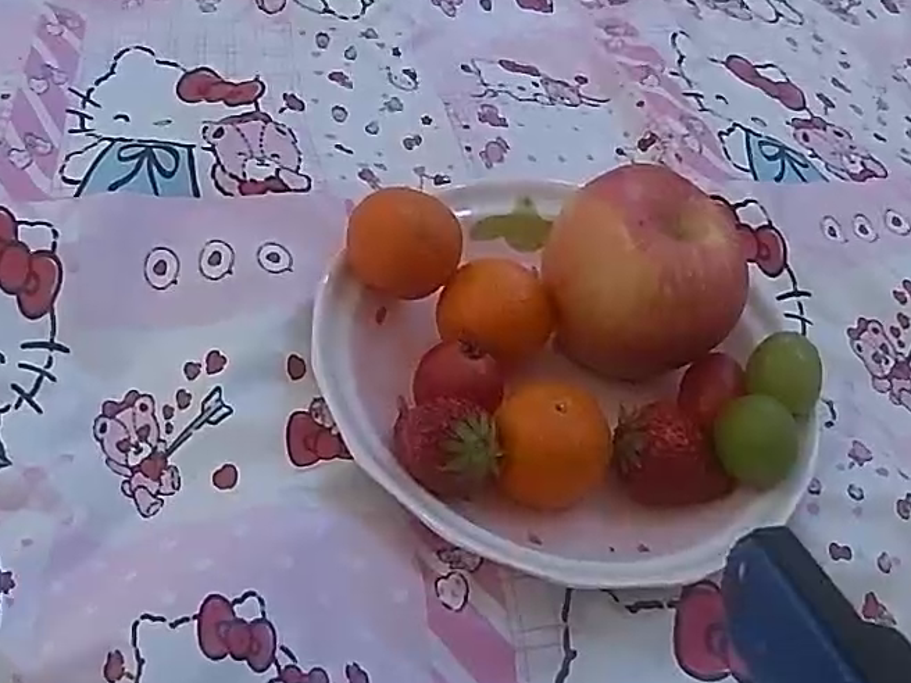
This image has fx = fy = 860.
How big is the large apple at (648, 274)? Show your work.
True size ≈ 7.8 cm
Endpoints: (620, 167), (673, 370)
Size in pixels = √((673 - 620)² + (370 - 167)²) = 210 px
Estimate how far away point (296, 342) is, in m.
0.316
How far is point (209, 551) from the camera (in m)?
0.245
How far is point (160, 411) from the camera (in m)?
0.298
